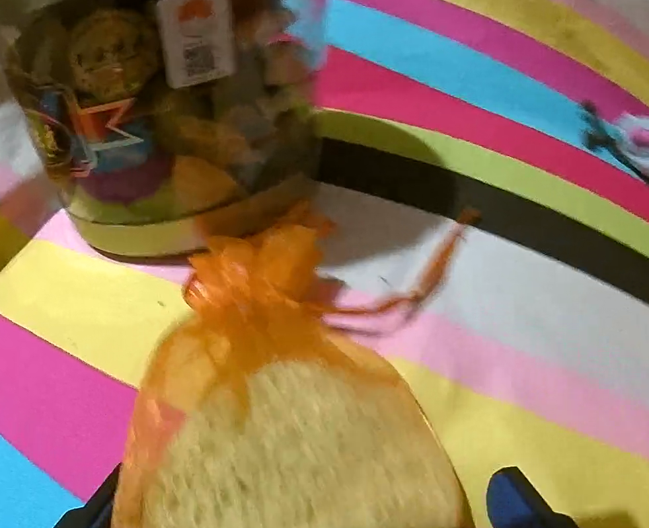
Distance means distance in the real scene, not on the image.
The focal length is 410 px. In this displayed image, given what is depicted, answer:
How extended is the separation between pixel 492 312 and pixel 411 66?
0.746 ft

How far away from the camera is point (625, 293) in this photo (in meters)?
0.161

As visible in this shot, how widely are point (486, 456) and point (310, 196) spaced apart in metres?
0.134

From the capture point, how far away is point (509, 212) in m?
0.193

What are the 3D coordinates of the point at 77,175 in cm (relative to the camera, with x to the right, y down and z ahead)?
(-9.1, -3.8, 13.1)

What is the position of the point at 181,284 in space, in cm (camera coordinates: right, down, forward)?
(-5.6, 0.7, 15.3)

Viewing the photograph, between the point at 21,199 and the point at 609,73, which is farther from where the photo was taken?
the point at 609,73

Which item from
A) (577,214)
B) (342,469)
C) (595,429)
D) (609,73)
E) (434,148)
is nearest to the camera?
(342,469)

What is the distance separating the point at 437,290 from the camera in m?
0.154

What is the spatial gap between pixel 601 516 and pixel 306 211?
0.554 feet

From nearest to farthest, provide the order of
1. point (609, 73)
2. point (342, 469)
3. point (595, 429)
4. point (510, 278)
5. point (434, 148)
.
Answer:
point (342, 469), point (595, 429), point (510, 278), point (434, 148), point (609, 73)

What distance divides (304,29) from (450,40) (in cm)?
22.4

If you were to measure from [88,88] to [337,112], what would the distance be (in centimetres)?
17.7

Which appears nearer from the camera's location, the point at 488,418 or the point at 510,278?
the point at 488,418

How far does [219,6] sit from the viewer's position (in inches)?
3.96

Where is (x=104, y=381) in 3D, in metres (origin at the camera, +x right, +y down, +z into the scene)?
(-0.078, 0.038, 0.123)

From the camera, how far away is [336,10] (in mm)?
299

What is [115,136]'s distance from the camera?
0.391ft

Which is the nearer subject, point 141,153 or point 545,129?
point 141,153

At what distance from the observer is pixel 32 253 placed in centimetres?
17.0

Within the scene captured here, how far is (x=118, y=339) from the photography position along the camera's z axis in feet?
0.444

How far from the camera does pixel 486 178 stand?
0.697 feet

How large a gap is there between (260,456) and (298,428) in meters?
0.011
